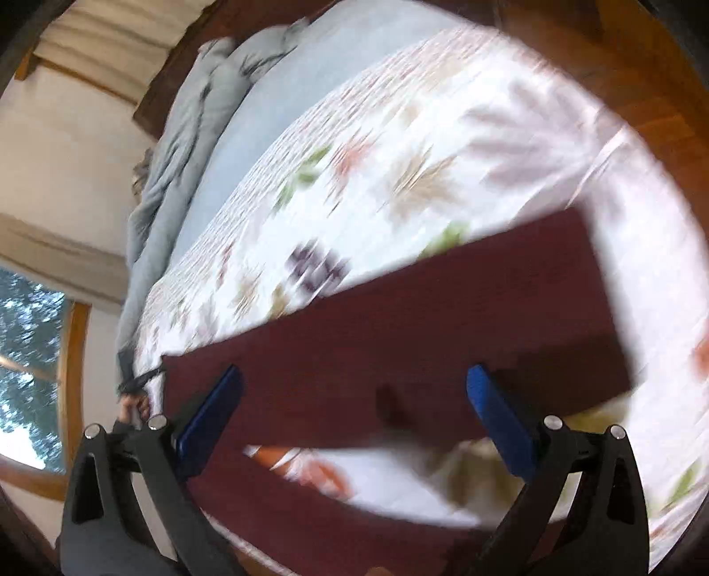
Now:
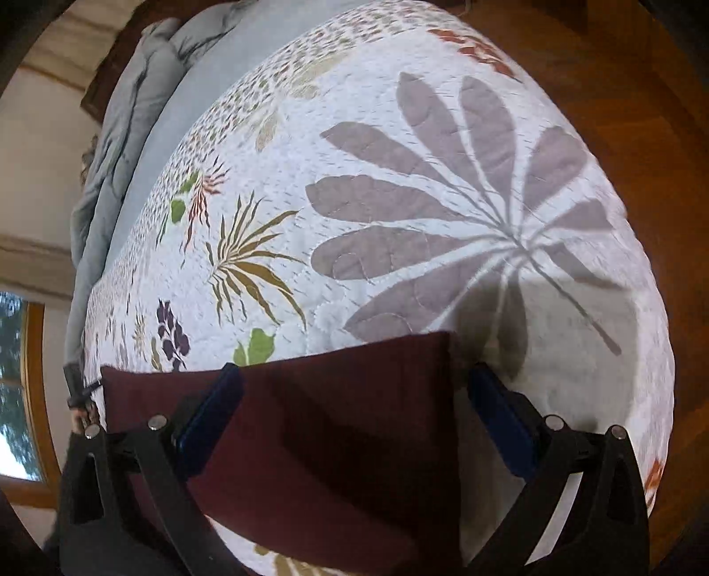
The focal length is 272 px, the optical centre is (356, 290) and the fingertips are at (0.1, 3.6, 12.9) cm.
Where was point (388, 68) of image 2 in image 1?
[501, 76]
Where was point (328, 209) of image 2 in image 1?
[489, 152]
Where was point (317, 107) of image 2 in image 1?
[454, 97]
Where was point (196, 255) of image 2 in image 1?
[355, 199]
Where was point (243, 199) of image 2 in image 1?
[414, 148]
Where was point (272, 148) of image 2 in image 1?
[424, 120]
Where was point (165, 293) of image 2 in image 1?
[304, 239]
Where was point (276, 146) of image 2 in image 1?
[427, 119]
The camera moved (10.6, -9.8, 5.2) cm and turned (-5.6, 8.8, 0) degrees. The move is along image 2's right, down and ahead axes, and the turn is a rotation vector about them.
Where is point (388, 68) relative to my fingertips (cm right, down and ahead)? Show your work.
Same point in image 1: (501, 76)
Lens distortion: too large to triangulate
Depth by eye ≈ 15.1 cm
Right of the camera ≈ 2.4 cm
Down from the camera ≈ -16.6 cm
From the fingertips = (right, down, depth) - fingertips = (2.4, -16.6, 15.1) - (0.1, 3.6, 12.9) = (2.3, -20.2, 2.2) cm
Would the fingertips close on that exact spot? no
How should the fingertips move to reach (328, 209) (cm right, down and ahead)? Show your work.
Same point in image 1: (489, 152)
Lens distortion: too large to triangulate
Depth by eye ≈ 15.2 cm
Right of the camera ≈ -1.6 cm
Down from the camera ≈ -4.7 cm
From the fingertips = (right, down, depth) - fingertips = (-1.6, -4.7, 15.2) - (0.1, 3.6, 12.9) = (-1.7, -8.3, 2.3) cm
Would the fingertips close on that exact spot? no
